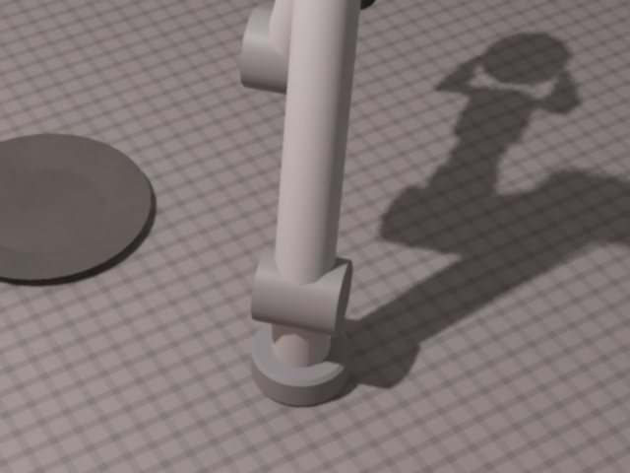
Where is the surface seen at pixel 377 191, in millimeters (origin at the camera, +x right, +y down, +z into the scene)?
(68, -49, 1708)

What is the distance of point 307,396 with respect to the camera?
147.2 cm

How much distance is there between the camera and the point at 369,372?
1517mm

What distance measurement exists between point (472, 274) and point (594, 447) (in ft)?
0.805

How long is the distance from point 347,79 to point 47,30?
70.3 centimetres

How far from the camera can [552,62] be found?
1.886 meters

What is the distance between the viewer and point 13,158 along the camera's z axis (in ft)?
5.630

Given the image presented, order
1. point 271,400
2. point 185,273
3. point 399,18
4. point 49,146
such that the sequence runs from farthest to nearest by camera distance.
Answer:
point 399,18 → point 49,146 → point 185,273 → point 271,400

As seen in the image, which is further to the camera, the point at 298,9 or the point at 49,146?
the point at 49,146

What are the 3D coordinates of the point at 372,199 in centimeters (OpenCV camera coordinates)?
(6.2, -4.0, 169.9)

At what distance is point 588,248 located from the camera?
165.2 cm

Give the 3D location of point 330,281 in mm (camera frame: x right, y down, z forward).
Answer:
(14, 40, 1404)

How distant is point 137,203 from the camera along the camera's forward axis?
166.5 cm

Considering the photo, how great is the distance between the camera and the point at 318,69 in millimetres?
1292

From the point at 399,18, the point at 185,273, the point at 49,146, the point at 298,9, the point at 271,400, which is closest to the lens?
the point at 298,9

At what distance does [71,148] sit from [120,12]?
0.276 meters

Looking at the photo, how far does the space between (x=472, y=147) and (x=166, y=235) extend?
36.7cm

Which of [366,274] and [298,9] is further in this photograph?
[366,274]

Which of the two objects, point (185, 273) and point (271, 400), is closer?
point (271, 400)

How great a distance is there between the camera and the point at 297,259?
139.2cm

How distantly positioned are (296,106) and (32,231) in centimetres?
44.0

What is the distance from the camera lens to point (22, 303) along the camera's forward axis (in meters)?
1.572

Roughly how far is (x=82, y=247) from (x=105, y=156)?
0.141m
